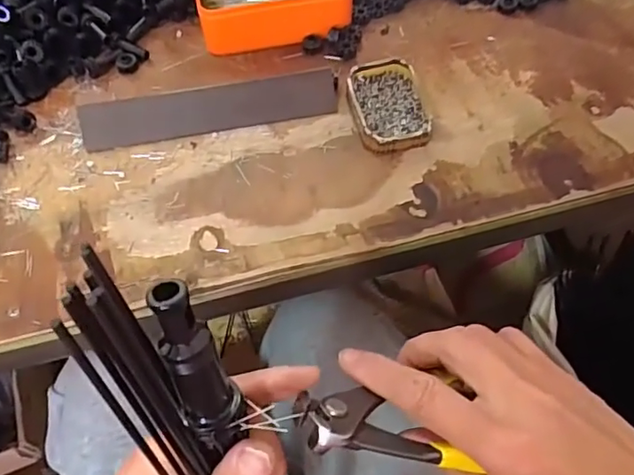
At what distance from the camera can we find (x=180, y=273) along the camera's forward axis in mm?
419

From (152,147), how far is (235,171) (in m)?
0.08

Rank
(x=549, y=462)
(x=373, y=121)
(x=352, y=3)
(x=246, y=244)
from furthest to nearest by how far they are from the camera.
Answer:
(x=352, y=3) > (x=373, y=121) > (x=246, y=244) > (x=549, y=462)

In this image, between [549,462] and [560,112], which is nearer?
[549,462]

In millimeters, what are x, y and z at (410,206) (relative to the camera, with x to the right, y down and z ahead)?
(74, -24, 443)

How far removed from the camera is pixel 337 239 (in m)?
0.43

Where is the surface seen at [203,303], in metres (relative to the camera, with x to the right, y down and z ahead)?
(-0.084, 0.049, 0.414)

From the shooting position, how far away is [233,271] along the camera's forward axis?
418 millimetres

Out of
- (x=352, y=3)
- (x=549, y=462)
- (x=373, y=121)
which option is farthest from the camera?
(x=352, y=3)

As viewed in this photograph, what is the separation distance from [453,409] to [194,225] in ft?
0.88

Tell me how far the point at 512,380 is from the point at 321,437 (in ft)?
0.29

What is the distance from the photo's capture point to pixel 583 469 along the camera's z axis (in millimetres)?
222

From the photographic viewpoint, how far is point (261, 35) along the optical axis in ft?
1.72

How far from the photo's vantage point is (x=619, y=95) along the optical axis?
490 mm

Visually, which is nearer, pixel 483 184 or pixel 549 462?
pixel 549 462

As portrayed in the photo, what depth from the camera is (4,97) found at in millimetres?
497

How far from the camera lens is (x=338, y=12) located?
20.57 inches

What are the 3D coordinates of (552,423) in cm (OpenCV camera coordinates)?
(9.7, 7.7, 23.1)

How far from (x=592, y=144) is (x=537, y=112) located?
0.174 feet

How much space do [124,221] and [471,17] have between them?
1.243ft

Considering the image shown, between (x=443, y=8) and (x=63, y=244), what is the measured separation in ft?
1.36

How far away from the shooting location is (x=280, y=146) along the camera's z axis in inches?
18.81

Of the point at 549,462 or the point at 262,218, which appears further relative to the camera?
the point at 262,218
